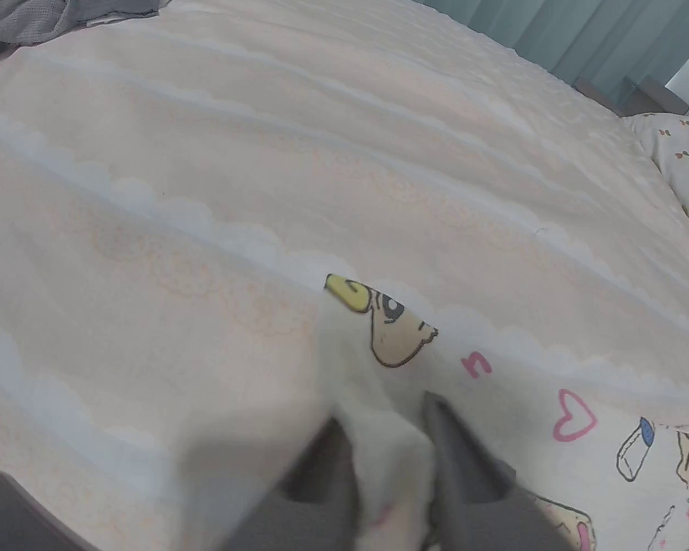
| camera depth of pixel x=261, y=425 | 7.4 centimeters. |
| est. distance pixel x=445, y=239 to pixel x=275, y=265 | 7.4 centimeters. |
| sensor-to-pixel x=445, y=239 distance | 12.3 centimeters. |
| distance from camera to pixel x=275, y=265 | 9.9 centimeters. |
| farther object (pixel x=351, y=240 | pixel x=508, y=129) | Pixel x=508, y=129. |
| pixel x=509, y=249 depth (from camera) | 12.9 centimeters. |
